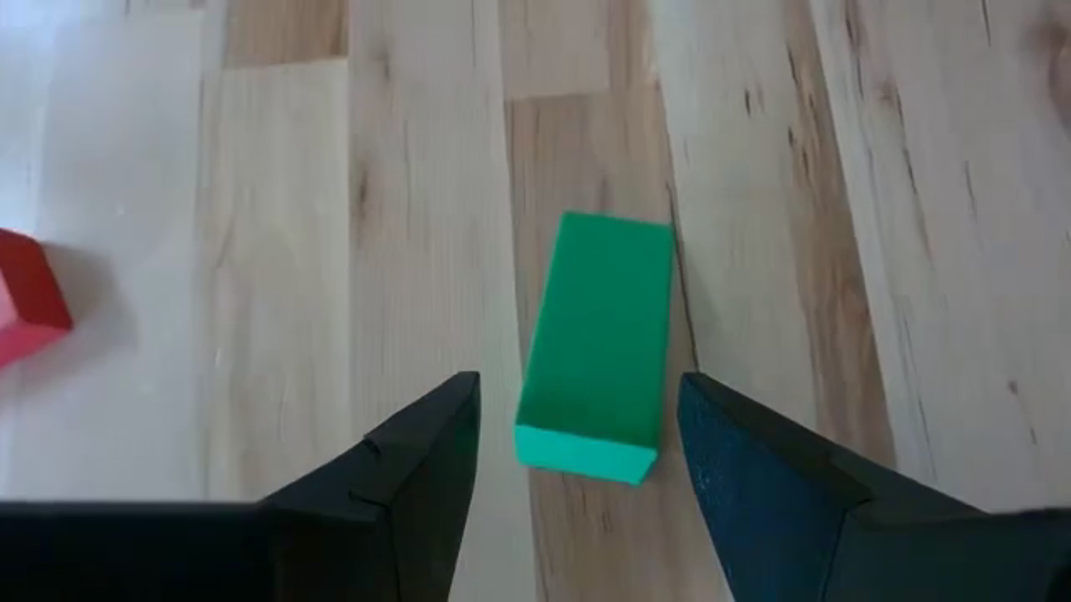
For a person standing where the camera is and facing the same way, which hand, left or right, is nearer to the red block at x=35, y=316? Left
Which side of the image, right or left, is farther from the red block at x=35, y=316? Right
